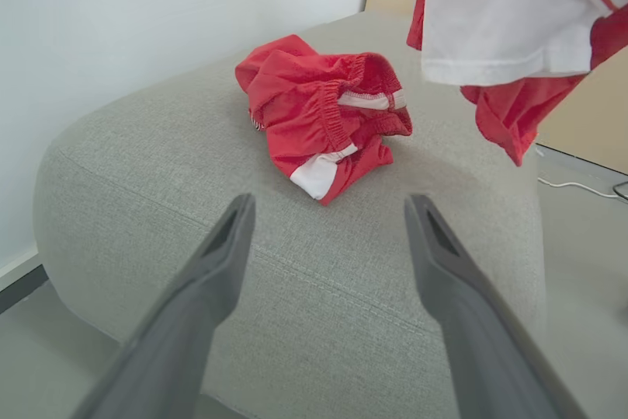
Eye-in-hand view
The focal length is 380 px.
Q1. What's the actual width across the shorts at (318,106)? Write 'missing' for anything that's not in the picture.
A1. 15 cm

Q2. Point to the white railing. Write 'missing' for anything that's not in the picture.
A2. missing

